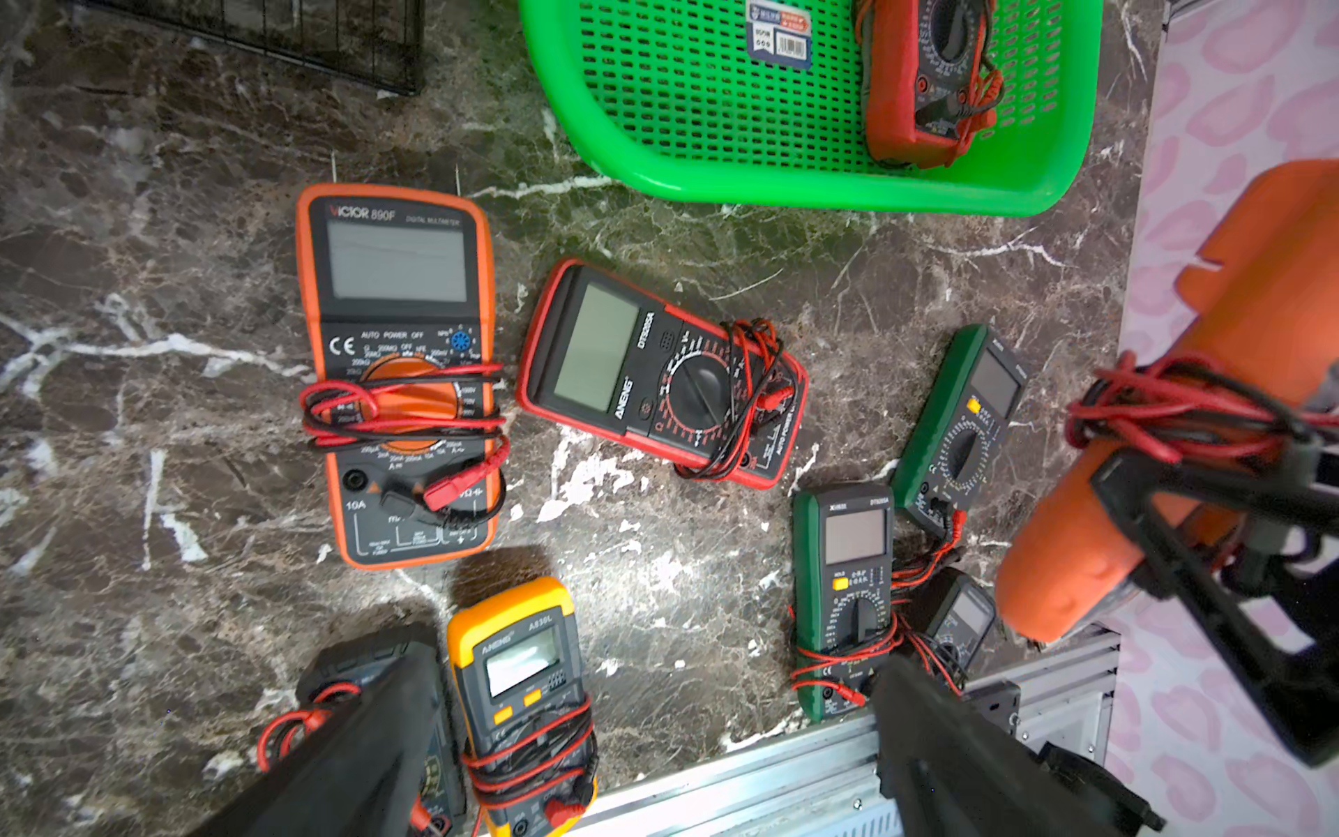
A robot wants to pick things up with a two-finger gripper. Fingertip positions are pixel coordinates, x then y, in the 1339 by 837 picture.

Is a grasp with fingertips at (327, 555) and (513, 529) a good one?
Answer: No

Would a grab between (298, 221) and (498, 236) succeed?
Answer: No

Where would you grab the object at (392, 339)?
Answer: [[303, 342], [506, 373]]

